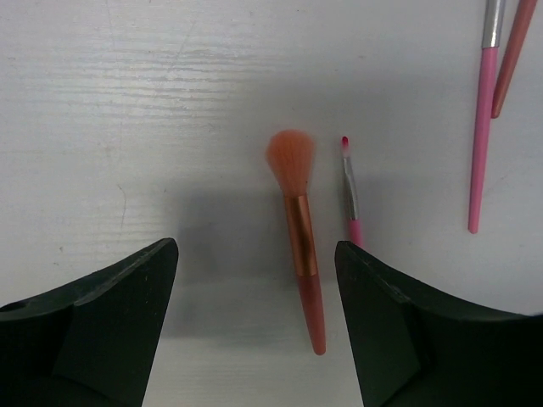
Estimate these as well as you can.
[request] Estimate how far from the lens the thin pink lip brush @ column 349, row 191 is. Use a full sentence.
[reply] The distance from the camera to the thin pink lip brush @ column 349, row 191 is 15.3 cm.
[request] Farther one, the pink silver-collared wand @ column 481, row 119 or the spot at column 442, row 317? Use a full sentence.
[reply] Given the pink silver-collared wand @ column 481, row 119 and the spot at column 442, row 317, the farther one from the lens is the pink silver-collared wand @ column 481, row 119.
[request] From the camera's point of view, is the coral pencil @ column 513, row 51 more than 20 cm away? Return a boolean.
[reply] false
[request] For this image, determine the depth of the copper collar @ column 299, row 238. Use a full sentence.
[reply] From the lens, the copper collar @ column 299, row 238 is about 15.4 cm away.
[request] Where along the depth axis is the spot at column 368, row 197, counting from the camera? Use a full sentence.
[reply] In this image, the depth of the spot at column 368, row 197 is roughly 15.6 cm.
[request] Let me know the depth of the spot at column 302, row 158. Use a full sentence.
[reply] The distance from the camera to the spot at column 302, row 158 is 14.4 cm.
